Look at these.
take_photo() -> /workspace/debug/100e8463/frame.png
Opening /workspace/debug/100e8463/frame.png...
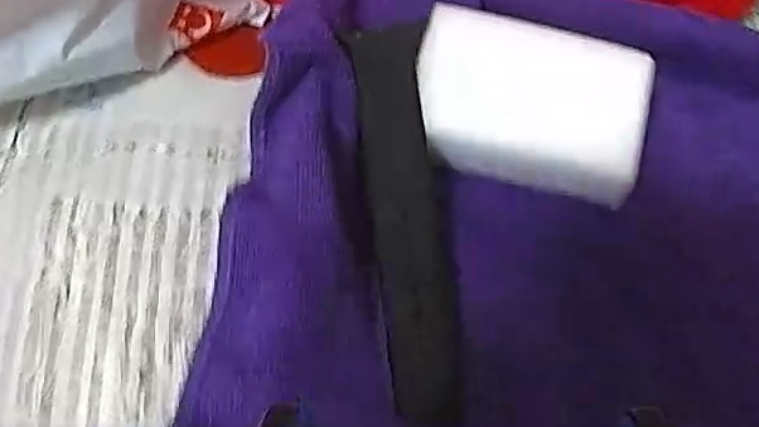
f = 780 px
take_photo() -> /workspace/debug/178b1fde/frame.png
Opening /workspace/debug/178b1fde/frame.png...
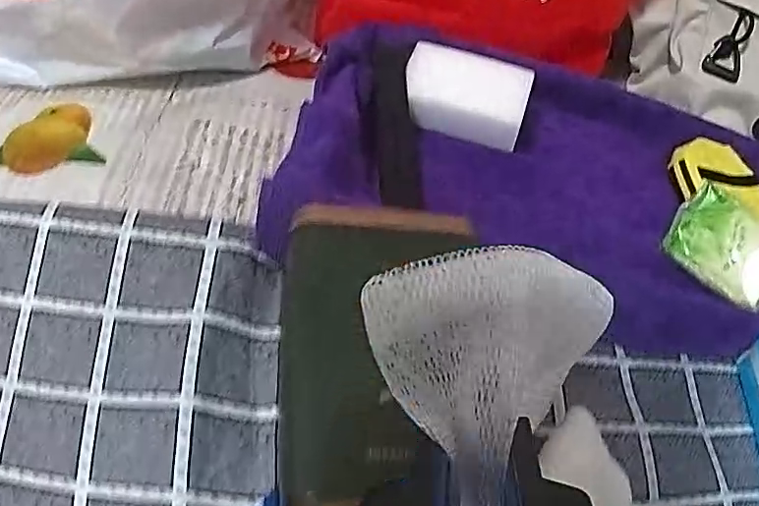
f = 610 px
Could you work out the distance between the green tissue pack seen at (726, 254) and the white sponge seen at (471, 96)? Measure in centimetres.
18.2 cm
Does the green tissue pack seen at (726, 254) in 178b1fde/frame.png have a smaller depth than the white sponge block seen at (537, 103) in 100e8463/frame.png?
no
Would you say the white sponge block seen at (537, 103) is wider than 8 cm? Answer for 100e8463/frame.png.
no
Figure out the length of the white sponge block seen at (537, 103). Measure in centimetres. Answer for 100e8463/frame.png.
7.9 cm
